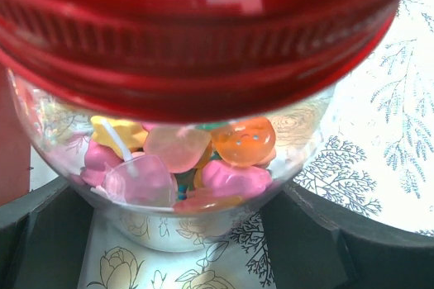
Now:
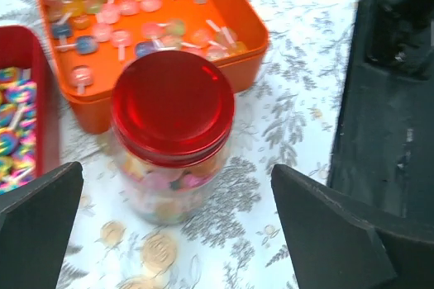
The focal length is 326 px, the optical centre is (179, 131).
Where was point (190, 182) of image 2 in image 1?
moved
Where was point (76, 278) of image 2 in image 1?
out of view
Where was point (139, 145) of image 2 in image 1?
moved
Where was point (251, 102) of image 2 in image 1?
hidden
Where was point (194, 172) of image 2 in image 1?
moved
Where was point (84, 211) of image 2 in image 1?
hidden
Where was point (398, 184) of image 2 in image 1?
out of view
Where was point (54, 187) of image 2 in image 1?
on the gripper
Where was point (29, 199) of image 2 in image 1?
on the gripper
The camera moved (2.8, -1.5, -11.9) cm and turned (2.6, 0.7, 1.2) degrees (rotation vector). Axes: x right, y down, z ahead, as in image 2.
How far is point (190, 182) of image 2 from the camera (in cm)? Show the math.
In image 1: it moved, so can't triangulate
Depth ≈ 17.7 cm
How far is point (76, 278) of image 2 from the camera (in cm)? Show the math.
In image 1: out of view, so can't triangulate
Depth ≈ 23.7 cm
